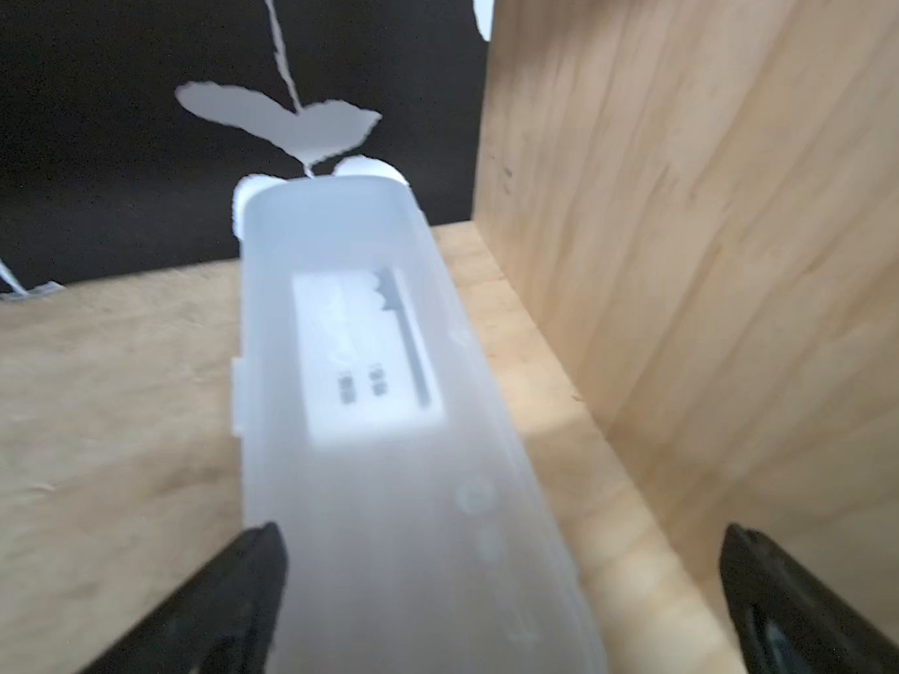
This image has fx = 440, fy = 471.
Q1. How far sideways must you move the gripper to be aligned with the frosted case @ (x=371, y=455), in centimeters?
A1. 4 cm left.

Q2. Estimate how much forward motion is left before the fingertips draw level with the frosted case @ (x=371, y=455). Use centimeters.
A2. Roughly 3 cm.

